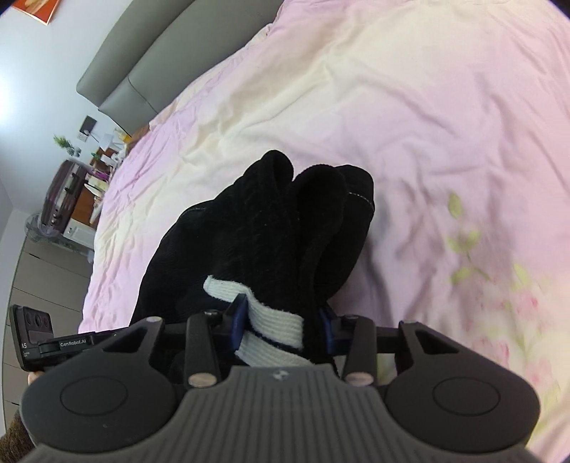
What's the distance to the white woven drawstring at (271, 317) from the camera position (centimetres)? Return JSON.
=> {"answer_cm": 11.6}
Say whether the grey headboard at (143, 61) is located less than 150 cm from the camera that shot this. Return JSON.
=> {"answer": true}
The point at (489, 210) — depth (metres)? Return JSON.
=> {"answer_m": 0.171}
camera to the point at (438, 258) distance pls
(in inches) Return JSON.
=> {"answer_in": 7.6}
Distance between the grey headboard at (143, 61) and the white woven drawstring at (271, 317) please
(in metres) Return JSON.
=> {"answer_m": 1.227}
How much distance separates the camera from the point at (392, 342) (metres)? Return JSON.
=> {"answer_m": 0.085}
